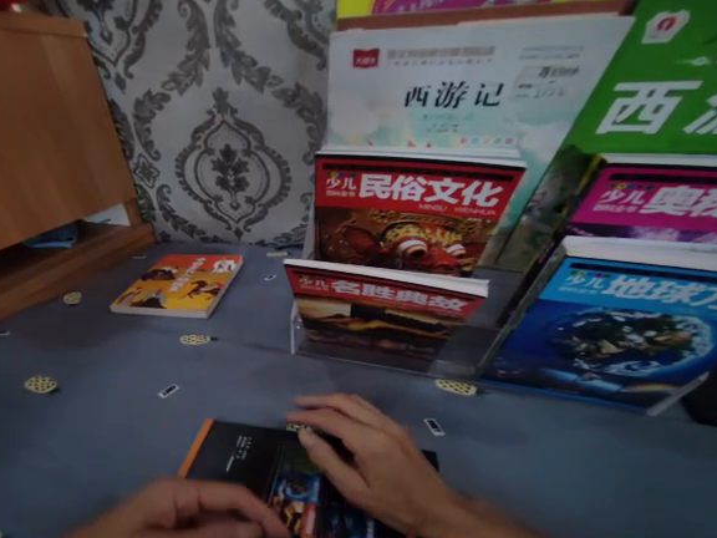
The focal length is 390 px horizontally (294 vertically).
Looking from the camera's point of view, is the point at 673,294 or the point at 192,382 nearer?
the point at 673,294

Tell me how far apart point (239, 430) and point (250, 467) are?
0.150 feet

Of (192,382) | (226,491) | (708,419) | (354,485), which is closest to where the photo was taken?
(226,491)

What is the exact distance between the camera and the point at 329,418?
0.892 feet

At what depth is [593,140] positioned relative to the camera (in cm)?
33.9

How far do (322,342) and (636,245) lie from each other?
0.953 feet

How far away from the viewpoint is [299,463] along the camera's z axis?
294 mm

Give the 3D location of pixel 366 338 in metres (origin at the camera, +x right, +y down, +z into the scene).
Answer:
(0.006, 0.102, 0.427)

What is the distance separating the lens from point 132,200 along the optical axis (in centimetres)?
72.4

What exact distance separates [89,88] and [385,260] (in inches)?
23.70

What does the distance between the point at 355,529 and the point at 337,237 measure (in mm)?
308

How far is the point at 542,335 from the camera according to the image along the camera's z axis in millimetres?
376

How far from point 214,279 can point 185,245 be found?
0.239 m

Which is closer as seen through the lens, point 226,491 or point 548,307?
point 226,491

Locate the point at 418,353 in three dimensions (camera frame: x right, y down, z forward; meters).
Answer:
(0.061, 0.123, 0.433)

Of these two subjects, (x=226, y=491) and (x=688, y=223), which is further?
(x=688, y=223)

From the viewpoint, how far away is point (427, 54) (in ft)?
0.998

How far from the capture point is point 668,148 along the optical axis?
341 millimetres

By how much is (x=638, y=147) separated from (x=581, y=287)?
129 millimetres

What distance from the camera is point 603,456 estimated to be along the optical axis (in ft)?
1.174

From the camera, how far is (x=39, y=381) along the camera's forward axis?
35.0cm

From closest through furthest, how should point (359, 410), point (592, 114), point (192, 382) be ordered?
1. point (359, 410)
2. point (592, 114)
3. point (192, 382)

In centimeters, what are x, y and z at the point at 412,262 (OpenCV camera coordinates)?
(4.4, -0.4, 38.6)
